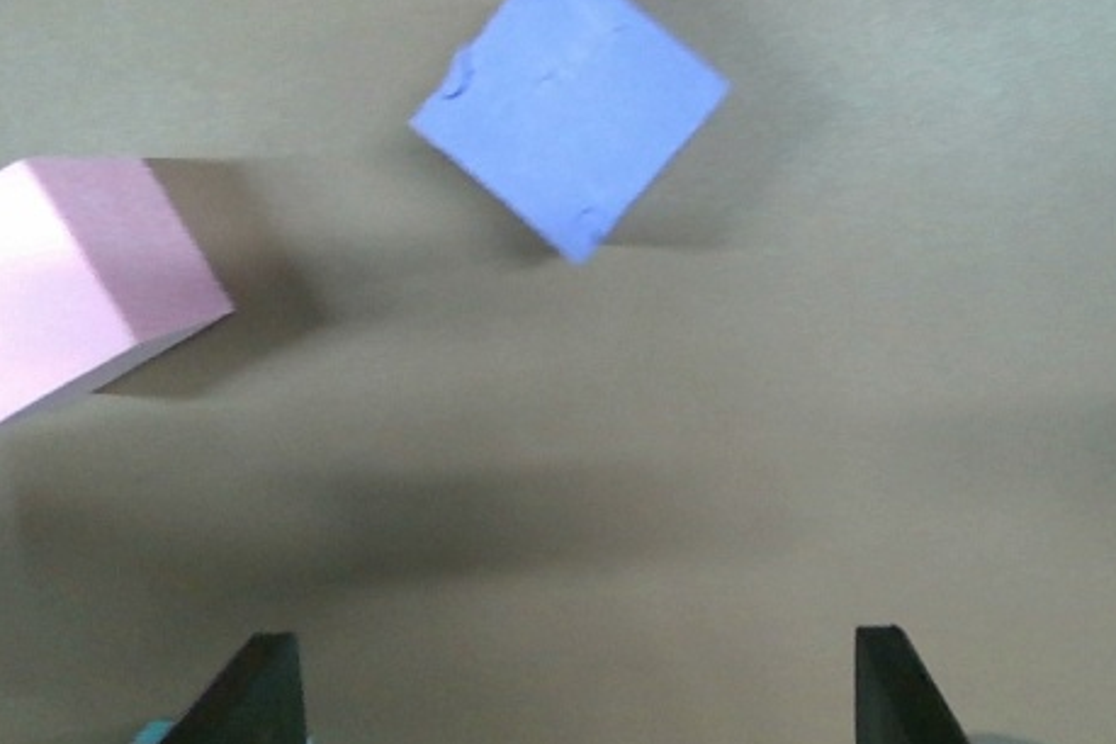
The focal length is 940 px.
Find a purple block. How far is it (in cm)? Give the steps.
Position in the image: (575, 98)
Endpoints: (494, 190), (643, 14)
Size in pixels = √((643 - 494)² + (190 - 14)²) = 231 px
Actual size ≈ 6.1 cm
Depth = focal length × actual size / size in pixels = 940 × 6.1 / 231 = 24.8 cm
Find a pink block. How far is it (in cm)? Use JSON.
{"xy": [62, 271], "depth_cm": 26.0}
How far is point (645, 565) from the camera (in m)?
0.324
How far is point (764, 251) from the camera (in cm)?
30.7
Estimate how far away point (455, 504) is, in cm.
32.4
